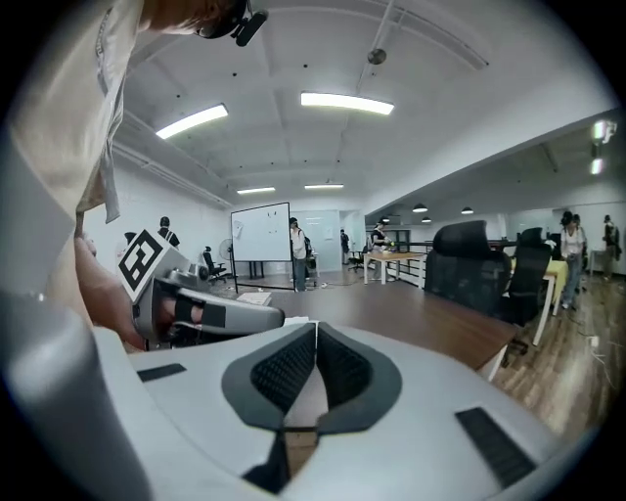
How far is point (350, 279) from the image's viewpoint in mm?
4188

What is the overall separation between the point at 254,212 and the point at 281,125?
7.438 feet

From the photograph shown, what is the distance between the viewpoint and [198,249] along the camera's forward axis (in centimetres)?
382.8

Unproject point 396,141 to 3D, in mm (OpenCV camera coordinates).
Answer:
(1977, -2722, 2869)

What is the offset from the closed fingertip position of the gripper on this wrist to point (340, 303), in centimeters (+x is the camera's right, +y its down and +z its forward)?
(13.3, 21.2, 61.9)

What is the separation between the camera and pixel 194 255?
3639mm

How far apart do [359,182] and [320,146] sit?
2192 mm

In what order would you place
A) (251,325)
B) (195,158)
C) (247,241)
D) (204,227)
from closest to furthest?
(251,325) → (247,241) → (195,158) → (204,227)

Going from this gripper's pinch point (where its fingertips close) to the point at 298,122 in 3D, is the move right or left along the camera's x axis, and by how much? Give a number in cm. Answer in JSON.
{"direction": "left", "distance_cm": 38.9}

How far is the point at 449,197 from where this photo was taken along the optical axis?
3.672m

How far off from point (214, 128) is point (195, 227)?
2.828 m

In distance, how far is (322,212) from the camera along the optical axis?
5436mm

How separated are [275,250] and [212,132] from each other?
3.309 meters

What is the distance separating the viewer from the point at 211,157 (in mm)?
3351

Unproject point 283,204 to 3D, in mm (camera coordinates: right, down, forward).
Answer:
(-510, -740, 2191)

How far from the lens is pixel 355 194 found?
17.314 ft

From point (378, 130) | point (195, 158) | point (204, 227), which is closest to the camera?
point (378, 130)

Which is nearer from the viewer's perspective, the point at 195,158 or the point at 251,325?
the point at 251,325

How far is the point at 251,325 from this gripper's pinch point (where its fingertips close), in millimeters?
55

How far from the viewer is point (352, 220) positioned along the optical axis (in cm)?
543.2

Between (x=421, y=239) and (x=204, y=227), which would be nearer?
(x=204, y=227)

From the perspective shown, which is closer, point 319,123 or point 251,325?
point 251,325

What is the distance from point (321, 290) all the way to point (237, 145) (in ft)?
14.318

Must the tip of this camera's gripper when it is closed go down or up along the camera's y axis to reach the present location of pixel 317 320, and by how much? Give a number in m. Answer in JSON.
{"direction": "down", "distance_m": 0.223}

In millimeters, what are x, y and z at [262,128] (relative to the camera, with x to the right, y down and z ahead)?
(-1254, -2889, 2757)

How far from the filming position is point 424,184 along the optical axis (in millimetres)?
2456

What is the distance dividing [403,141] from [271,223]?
3.470 metres
